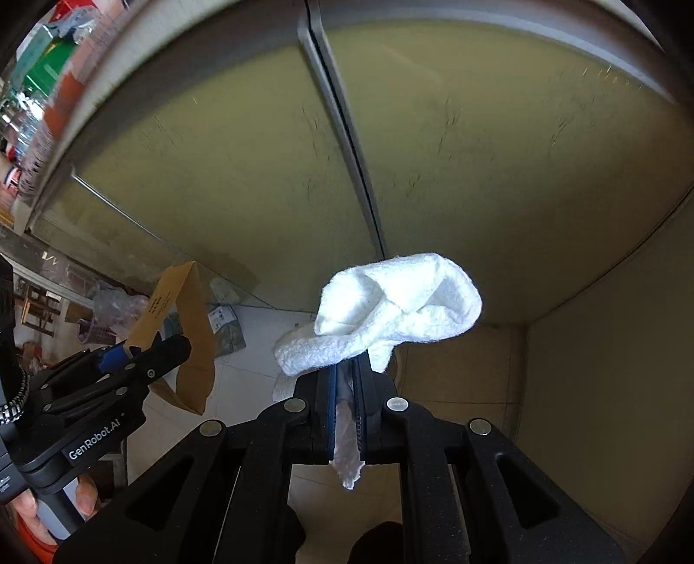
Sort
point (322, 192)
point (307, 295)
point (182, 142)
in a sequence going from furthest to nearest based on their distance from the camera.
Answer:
point (307, 295) > point (322, 192) > point (182, 142)

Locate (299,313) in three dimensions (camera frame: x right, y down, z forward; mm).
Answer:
(-114, 79, 770)

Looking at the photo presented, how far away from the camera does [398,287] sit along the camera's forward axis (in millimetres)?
103

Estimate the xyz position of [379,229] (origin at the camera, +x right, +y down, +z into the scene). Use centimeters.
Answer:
(3.7, -5.2, 23.8)

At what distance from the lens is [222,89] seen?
106mm

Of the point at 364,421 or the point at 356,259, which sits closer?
the point at 364,421

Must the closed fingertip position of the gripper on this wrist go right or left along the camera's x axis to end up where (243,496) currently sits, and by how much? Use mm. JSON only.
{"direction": "left", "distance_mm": 21}

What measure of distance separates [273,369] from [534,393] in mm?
677

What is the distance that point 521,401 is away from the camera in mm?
506

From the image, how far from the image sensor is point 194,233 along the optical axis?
296 mm

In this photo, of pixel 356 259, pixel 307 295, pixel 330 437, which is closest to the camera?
pixel 330 437

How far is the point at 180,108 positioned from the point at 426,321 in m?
0.181

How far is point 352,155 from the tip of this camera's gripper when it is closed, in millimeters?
122

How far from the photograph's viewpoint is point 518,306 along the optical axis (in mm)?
388

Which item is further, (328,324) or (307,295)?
(307,295)

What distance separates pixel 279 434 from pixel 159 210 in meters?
0.287

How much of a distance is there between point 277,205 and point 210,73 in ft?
0.441

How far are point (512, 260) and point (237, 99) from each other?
279mm

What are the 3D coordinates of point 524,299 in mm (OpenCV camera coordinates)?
(290, 20, 346)

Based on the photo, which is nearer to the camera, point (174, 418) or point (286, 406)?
point (286, 406)

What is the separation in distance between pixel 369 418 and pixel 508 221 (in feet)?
0.626

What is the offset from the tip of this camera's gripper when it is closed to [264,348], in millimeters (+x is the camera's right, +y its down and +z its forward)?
(-226, 148, 637)

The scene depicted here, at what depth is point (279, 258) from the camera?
358 mm

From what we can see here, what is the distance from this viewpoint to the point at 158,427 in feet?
2.507

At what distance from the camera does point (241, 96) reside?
11.1 centimetres

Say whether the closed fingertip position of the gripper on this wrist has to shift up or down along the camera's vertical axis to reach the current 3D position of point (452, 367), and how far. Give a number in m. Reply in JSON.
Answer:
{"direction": "down", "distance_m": 0.164}

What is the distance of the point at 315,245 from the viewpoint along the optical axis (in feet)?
0.965
